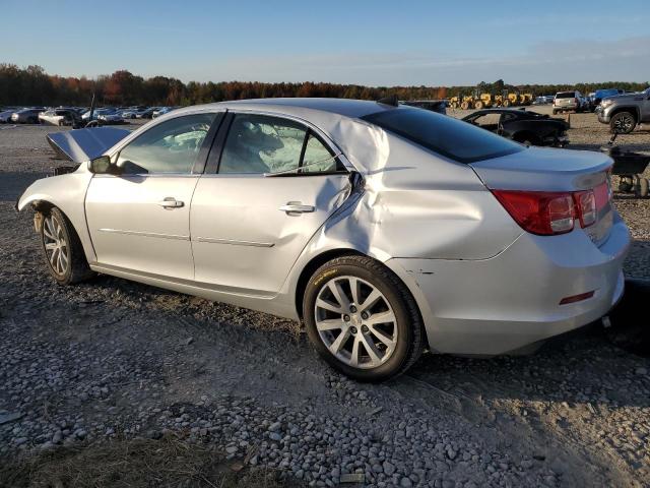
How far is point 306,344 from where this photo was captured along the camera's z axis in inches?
150

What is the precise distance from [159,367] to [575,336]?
242 centimetres

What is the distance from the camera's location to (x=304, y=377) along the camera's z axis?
336 cm

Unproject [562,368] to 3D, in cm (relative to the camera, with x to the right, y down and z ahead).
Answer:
(142, 75, 338)

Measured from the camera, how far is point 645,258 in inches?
207

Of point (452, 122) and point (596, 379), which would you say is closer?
point (596, 379)

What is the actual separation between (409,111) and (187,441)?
97.9 inches

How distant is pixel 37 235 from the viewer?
22.6ft

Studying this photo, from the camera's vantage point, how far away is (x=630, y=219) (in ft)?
23.6

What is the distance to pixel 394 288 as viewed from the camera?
118 inches

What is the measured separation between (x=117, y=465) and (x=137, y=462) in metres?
0.09

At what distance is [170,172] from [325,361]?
1.76 m

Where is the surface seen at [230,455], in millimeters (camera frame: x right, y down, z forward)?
(-440, 982, 2617)

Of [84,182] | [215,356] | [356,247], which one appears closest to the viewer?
[356,247]

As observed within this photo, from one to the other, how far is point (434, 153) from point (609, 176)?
1112 mm

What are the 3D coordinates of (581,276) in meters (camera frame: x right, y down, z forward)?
(1.25, 0.16, 2.76)

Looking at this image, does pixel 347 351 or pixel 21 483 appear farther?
pixel 347 351

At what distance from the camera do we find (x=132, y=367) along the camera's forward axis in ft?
11.5

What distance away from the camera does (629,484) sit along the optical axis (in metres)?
2.39

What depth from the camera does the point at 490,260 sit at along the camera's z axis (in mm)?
2781

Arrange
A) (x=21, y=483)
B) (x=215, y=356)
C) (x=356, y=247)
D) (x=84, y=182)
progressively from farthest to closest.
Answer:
1. (x=84, y=182)
2. (x=215, y=356)
3. (x=356, y=247)
4. (x=21, y=483)

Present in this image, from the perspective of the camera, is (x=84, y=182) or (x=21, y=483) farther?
(x=84, y=182)

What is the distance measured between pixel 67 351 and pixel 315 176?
2033 mm
